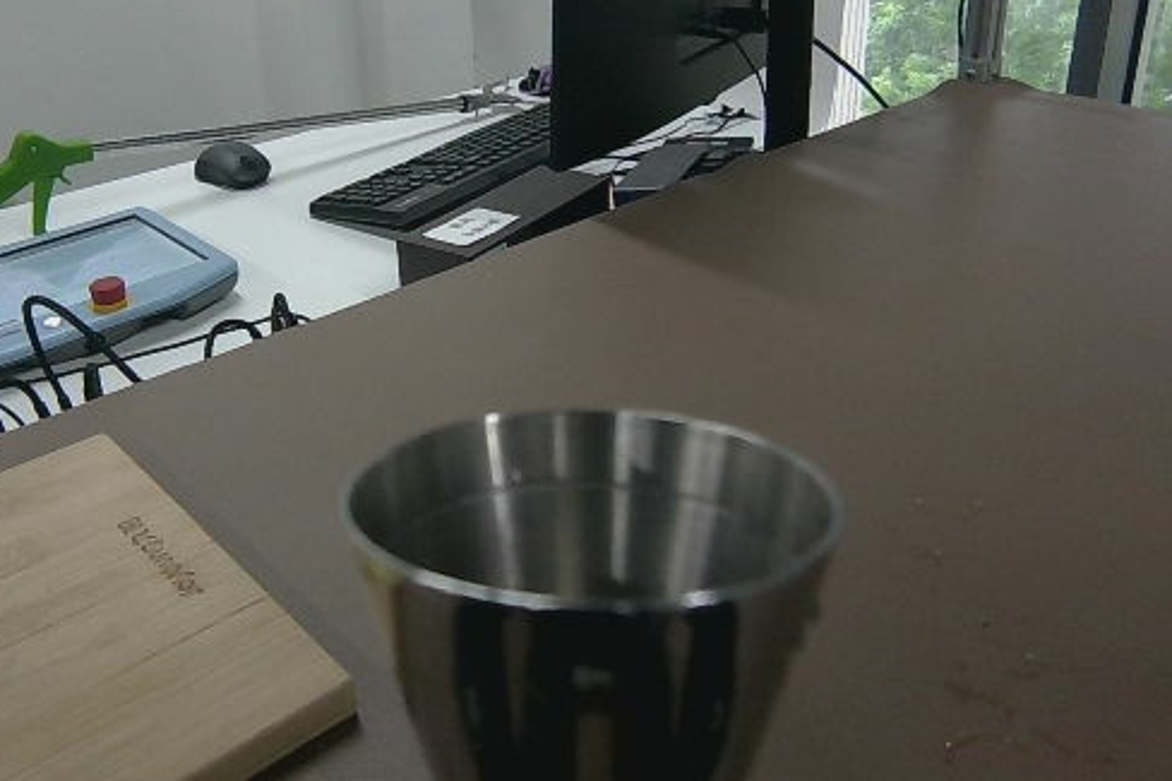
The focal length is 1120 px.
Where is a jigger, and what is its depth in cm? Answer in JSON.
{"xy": [635, 693], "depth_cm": 18.0}
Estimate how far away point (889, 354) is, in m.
0.664
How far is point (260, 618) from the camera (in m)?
0.451
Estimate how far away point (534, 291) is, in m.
0.767
